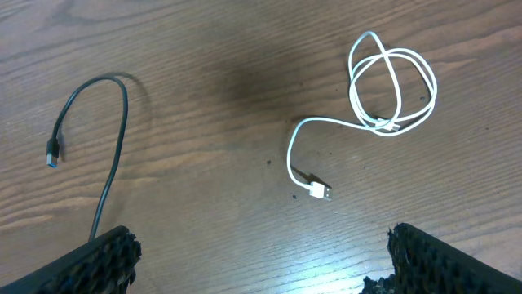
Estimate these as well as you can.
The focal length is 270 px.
Prompt: Left or right: where is the small plug at 53,146 relative to the jaws?
Response: left

Prompt: Is the small plug at 53,146 beyond where the jaws end up after a 50 centimetres advance along their pointing direction?
Response: no

